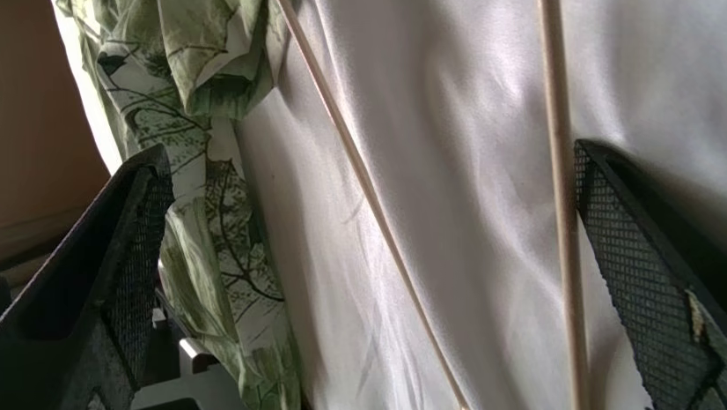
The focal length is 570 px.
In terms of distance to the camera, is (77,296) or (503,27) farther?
(503,27)

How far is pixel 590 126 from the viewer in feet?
0.376

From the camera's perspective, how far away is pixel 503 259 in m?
0.145

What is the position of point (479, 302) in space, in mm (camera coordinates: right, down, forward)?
(31, 26, 157)

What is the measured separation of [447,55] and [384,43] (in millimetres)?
23

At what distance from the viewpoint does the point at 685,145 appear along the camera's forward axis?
9.8 centimetres

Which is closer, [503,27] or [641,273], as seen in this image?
[641,273]

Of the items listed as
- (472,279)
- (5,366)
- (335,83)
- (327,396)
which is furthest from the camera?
(327,396)

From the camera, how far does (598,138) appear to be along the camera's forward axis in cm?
11.4

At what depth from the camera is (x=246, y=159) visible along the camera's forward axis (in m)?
0.310

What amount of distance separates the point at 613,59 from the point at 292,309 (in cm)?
25.7

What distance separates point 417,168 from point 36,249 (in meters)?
1.588

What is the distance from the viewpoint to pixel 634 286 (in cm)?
9.4

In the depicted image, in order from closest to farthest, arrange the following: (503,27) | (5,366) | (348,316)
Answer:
(5,366)
(503,27)
(348,316)

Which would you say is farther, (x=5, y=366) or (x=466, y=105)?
(x=466, y=105)

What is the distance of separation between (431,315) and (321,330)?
0.129 m

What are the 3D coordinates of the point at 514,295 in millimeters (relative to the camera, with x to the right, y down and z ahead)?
(38, 23, 146)

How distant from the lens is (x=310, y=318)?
30.7cm

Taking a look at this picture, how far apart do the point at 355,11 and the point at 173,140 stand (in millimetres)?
180

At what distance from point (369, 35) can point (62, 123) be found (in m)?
1.604

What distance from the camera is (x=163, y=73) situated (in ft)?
0.976

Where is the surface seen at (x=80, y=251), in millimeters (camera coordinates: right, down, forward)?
(-44, 7, 86)

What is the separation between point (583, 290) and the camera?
0.130m
